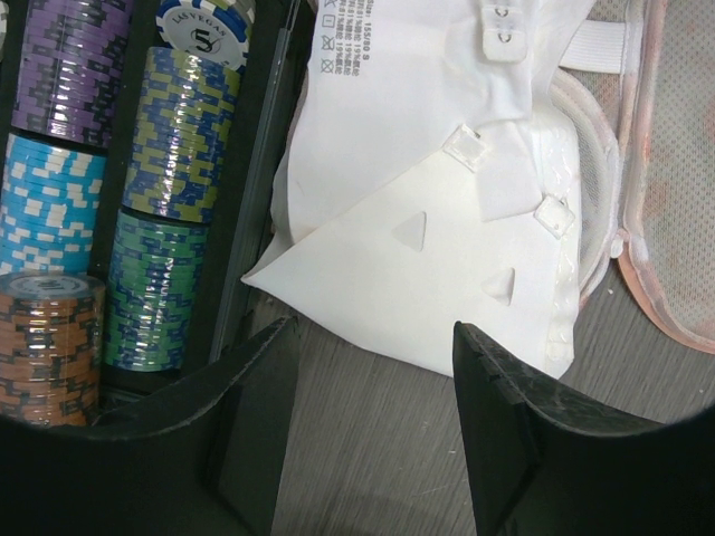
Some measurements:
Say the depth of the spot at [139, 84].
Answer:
210 mm
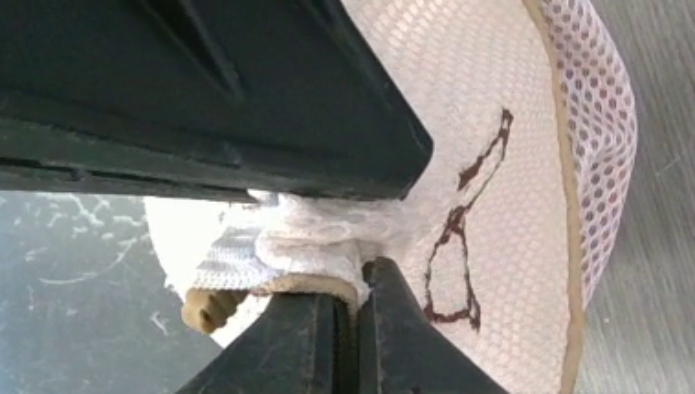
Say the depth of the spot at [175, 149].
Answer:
99 mm
